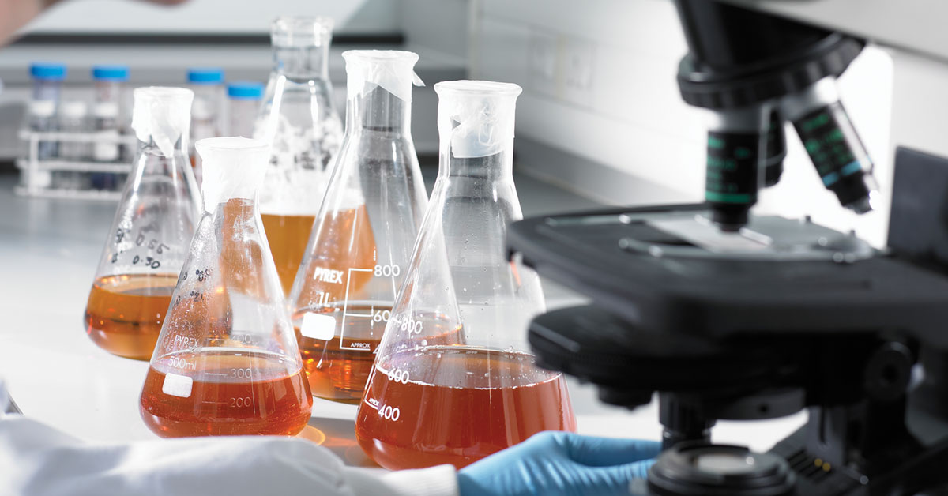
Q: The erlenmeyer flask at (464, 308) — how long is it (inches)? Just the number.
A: 8.1
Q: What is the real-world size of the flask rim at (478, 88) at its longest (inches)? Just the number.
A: 1.8
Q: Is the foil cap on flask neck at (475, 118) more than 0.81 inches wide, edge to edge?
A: yes
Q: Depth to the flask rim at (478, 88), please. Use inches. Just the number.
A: 35.7
